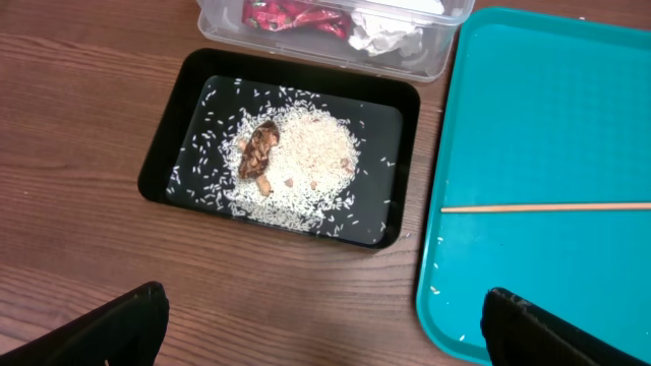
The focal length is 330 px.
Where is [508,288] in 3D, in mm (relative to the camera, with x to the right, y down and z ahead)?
(183, 105, 331)

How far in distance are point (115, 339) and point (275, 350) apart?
281 millimetres

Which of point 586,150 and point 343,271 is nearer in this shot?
point 343,271

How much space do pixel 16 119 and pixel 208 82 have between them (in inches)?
9.42

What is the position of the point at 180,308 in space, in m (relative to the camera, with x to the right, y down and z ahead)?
(-0.149, 0.127, 0.335)

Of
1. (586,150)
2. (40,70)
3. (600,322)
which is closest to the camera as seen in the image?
(600,322)

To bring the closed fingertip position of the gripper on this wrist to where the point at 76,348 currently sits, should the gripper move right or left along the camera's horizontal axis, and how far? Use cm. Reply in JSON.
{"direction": "left", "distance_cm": 4.6}

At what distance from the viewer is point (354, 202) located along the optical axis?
0.360 m

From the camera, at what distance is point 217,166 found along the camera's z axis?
375 millimetres

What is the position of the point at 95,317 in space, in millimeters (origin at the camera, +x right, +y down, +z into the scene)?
(-49, 28, 69)

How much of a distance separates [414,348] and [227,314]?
0.188m

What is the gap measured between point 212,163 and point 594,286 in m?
0.422

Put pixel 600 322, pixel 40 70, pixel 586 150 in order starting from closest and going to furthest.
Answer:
1. pixel 600 322
2. pixel 586 150
3. pixel 40 70

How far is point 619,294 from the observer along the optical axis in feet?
1.071

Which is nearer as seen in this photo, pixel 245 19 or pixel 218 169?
pixel 218 169

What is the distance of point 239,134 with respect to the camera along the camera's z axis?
384mm

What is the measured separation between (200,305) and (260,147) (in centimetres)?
17.5

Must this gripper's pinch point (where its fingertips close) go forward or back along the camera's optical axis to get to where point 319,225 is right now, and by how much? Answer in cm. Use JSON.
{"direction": "forward", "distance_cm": 25.8}

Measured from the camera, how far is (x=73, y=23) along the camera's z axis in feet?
1.446

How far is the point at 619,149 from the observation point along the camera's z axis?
0.368 m

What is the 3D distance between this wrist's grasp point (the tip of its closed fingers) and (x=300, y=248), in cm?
25.7

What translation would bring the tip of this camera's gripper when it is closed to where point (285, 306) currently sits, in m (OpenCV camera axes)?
(-0.041, 0.090, 0.238)

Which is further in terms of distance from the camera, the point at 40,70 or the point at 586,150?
the point at 40,70

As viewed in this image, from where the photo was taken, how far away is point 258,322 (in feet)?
1.082

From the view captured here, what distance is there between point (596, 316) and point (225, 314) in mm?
368

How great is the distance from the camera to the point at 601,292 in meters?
0.327

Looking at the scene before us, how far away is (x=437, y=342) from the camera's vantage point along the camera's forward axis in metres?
0.307
